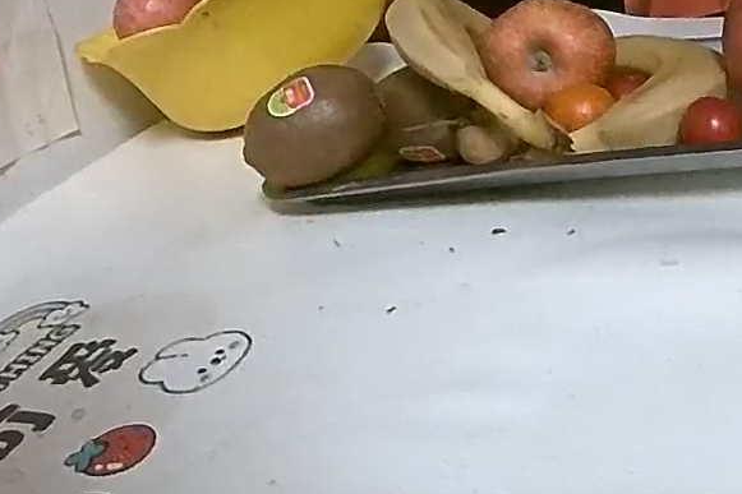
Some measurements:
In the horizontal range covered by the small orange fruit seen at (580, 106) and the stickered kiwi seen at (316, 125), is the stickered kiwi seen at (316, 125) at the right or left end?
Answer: left
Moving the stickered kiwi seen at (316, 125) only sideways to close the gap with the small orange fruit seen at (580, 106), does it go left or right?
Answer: right
